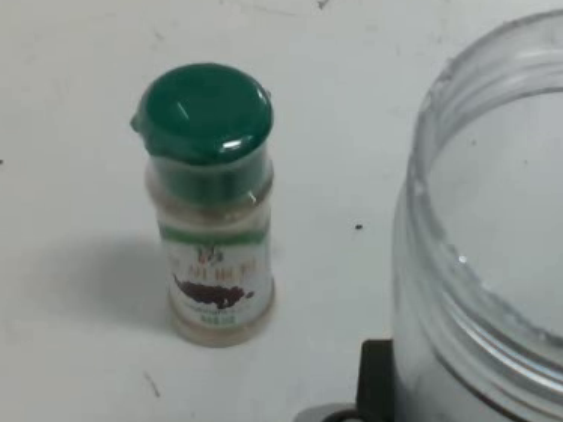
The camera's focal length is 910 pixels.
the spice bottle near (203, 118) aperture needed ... 3 cm
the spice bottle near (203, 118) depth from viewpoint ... 25 cm
